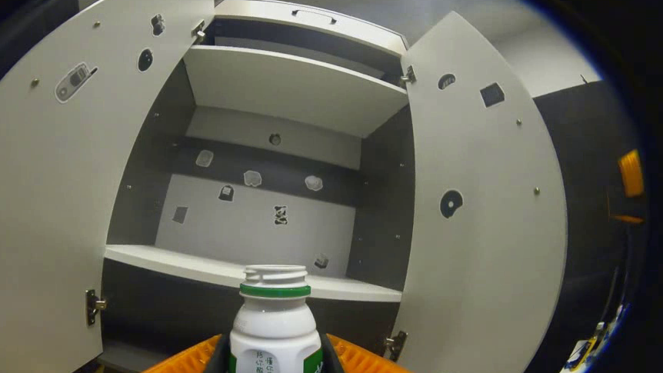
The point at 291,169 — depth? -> I'd estimate 620 millimetres.
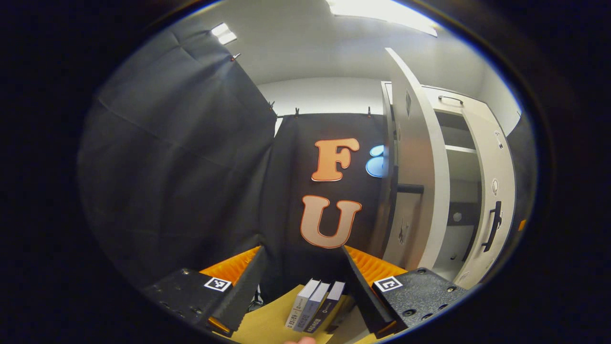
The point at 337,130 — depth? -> I'd estimate 913 millimetres.
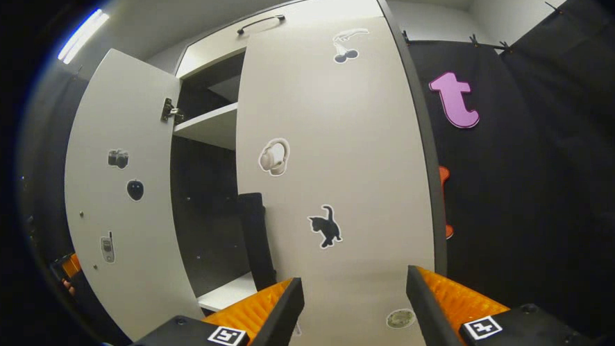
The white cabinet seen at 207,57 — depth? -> I'd estimate 424 millimetres.
